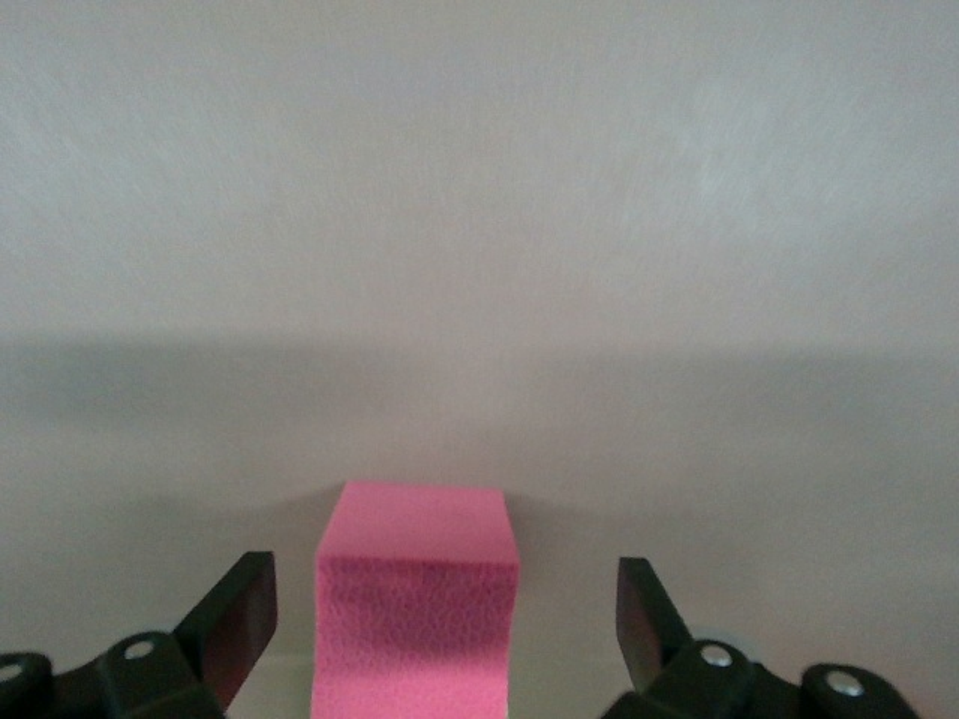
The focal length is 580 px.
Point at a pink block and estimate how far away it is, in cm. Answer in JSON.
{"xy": [417, 562], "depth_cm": 15.8}
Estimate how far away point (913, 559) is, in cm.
23.5
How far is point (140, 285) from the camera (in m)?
0.200
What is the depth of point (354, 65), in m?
0.192
